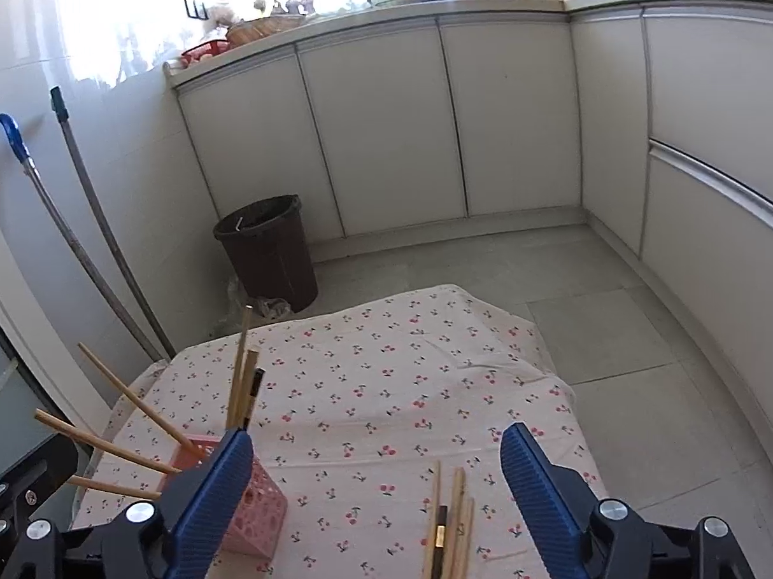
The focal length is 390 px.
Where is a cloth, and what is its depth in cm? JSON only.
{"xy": [390, 389], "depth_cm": 44.8}
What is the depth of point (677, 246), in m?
0.670
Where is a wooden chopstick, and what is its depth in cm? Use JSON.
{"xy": [149, 411], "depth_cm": 29.4}
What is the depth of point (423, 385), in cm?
44.0
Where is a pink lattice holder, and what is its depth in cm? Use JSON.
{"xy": [258, 518], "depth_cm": 30.4}
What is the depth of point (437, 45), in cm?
87.9
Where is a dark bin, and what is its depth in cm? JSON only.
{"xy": [262, 237], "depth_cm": 96.3}
